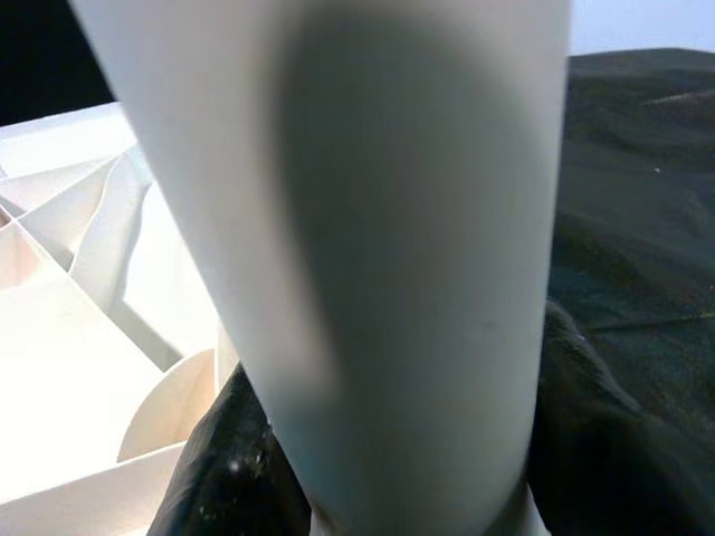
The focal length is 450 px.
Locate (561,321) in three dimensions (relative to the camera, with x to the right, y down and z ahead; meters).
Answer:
(0.032, 0.009, 0.072)

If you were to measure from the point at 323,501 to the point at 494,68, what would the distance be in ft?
0.187

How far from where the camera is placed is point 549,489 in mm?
63

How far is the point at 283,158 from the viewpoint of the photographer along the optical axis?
0.042 meters

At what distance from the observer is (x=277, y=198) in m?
0.045

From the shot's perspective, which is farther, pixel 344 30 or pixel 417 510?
pixel 417 510

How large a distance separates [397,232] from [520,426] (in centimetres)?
3.3

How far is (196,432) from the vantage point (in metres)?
0.064

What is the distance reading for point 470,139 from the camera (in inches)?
1.68

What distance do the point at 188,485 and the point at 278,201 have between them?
38 mm

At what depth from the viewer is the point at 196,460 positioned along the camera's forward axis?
2.31 inches

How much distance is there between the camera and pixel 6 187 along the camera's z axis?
0.239 m

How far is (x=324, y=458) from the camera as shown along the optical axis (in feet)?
0.185

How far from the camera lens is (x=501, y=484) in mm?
61

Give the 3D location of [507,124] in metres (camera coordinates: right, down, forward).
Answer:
(0.015, -0.013, 0.044)

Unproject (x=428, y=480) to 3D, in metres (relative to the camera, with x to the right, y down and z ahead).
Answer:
(0.009, 0.027, 0.056)
